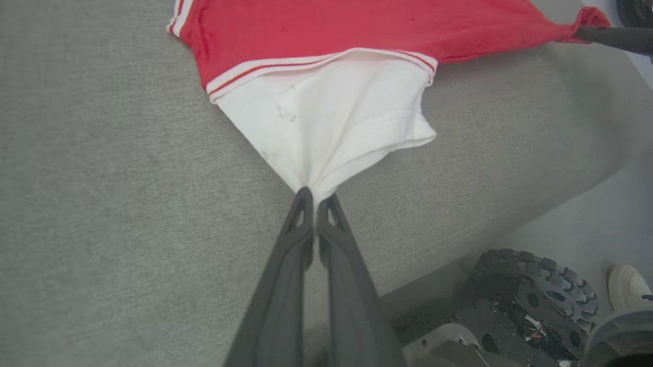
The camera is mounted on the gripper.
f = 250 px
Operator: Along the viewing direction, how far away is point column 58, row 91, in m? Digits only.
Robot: 0.165
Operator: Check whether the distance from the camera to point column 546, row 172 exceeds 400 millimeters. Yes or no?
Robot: No.
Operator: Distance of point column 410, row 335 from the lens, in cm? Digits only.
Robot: 39.5
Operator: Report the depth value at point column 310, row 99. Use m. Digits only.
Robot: 0.156
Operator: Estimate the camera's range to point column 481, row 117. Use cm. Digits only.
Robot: 25.5
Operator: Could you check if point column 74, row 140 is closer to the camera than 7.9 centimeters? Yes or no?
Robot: No.
